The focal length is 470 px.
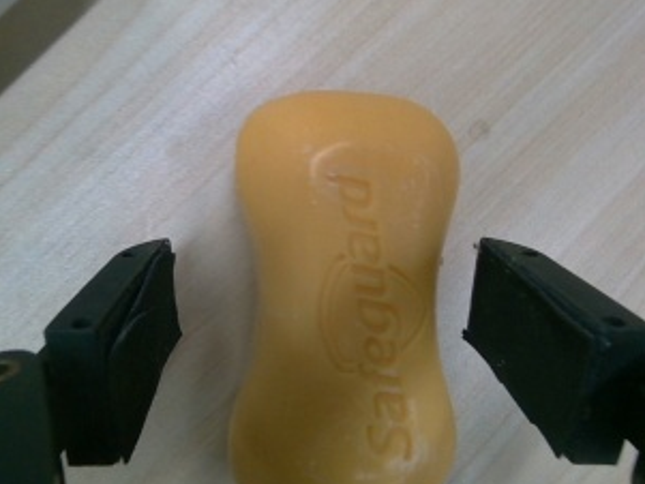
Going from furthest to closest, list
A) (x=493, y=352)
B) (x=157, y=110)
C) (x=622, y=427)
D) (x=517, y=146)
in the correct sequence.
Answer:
1. (x=517, y=146)
2. (x=157, y=110)
3. (x=493, y=352)
4. (x=622, y=427)

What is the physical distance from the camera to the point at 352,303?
0.08m

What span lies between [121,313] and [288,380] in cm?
3.1

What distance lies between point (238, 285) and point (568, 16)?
0.397 ft

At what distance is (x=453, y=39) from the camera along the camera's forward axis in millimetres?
130

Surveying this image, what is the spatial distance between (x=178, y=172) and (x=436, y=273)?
6.5 centimetres

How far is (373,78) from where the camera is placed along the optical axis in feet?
0.41

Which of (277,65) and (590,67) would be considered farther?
(590,67)

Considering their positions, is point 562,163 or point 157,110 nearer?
point 157,110

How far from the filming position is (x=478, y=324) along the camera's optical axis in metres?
0.10

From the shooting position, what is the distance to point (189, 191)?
0.11 meters

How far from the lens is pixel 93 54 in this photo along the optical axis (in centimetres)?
10.7

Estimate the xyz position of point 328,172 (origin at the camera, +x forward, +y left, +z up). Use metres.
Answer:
(0.079, -0.001, 0.012)

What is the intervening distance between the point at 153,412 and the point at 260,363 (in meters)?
0.04

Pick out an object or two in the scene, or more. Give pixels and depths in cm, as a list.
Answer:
- orange soap bar (343, 313): 8.0 cm

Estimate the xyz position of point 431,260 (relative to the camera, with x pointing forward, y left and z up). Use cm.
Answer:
(8.7, -1.9, -0.3)

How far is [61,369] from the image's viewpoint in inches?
2.42

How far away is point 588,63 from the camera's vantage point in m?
0.14
